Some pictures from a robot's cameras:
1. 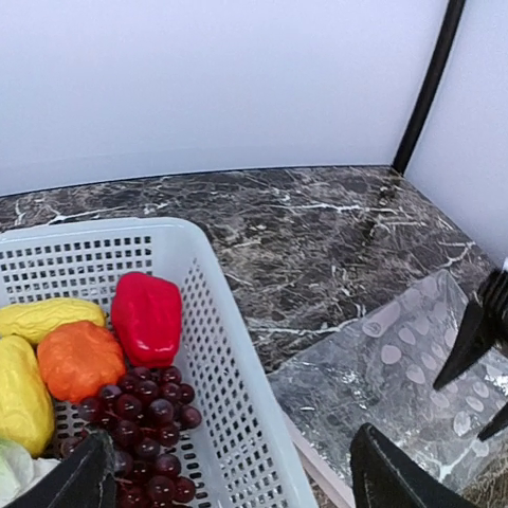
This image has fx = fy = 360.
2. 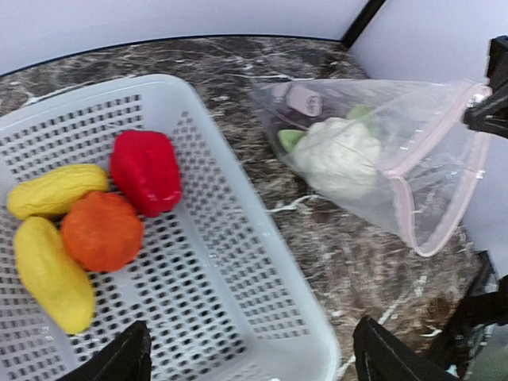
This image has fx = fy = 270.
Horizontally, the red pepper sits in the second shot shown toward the left.
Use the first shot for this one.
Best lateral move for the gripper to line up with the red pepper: left.
